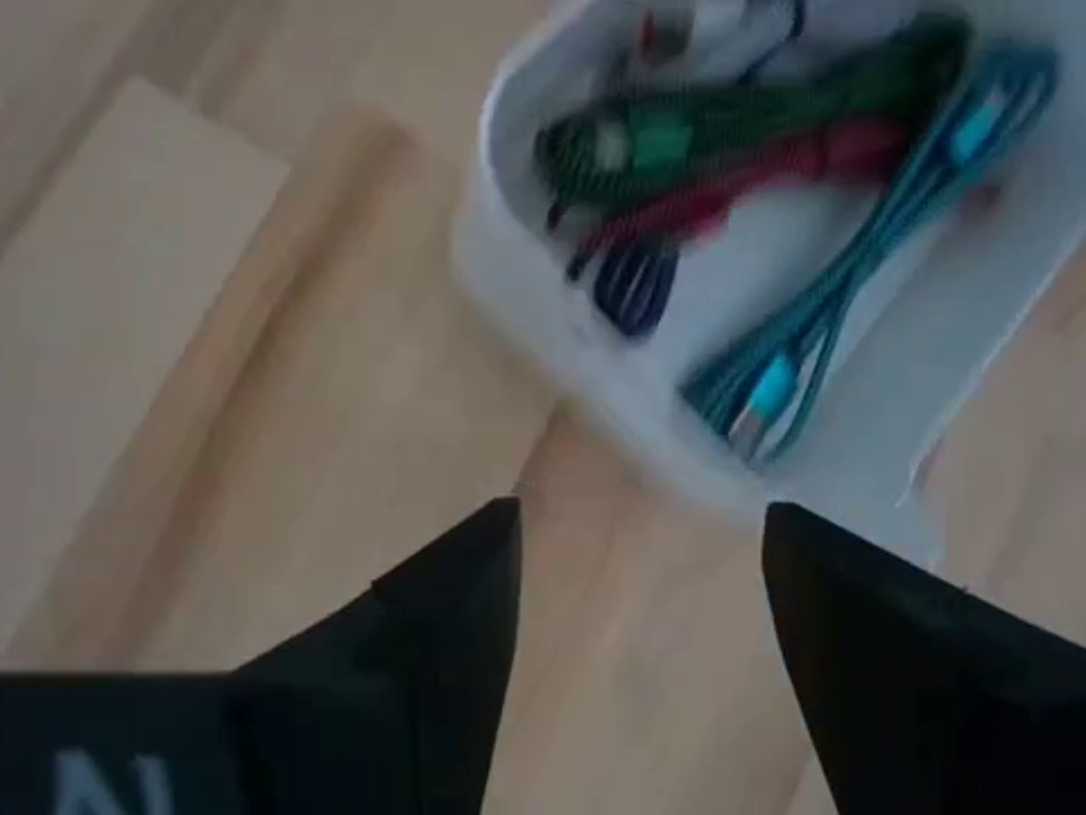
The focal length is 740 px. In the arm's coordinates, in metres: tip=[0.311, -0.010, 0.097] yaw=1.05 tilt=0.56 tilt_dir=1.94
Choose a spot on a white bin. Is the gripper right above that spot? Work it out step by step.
White bin: pixel (872, 422)
Where the gripper would land: (487, 510)
Gap right in the image ≈ 0.127 m
Gap up in the image ≈ 0.027 m
Image right, in the arm's axes = (cos(yaw), sin(yaw)) = (cos(1.05), sin(1.05)) = (0.498, 0.867)
Image up, in the arm's axes = (-sin(yaw), cos(yaw)) = (-0.867, 0.498)
Move = gap right · image right + gap up · image up = 0.127 · (0.498, 0.867) + 0.027 · (-0.867, 0.498) = (0.040, 0.124) m
Goal = tip + move = (0.311, -0.010) + (0.040, 0.124) = (0.351, 0.114) m
Length of the move = √(0.040² + 0.124²) = 0.130 m
Lined up (within 0.02 m)? 0.130 ≥ 0.02, so no
